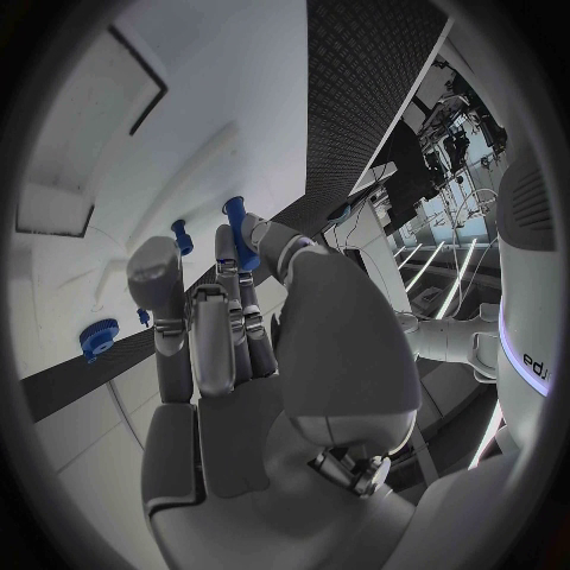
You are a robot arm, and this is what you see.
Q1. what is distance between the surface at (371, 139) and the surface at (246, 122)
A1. ~21 cm

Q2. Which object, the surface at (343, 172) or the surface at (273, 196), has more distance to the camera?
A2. the surface at (343, 172)

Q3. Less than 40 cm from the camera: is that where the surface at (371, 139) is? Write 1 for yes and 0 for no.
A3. 1

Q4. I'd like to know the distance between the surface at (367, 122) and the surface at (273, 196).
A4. ~14 cm

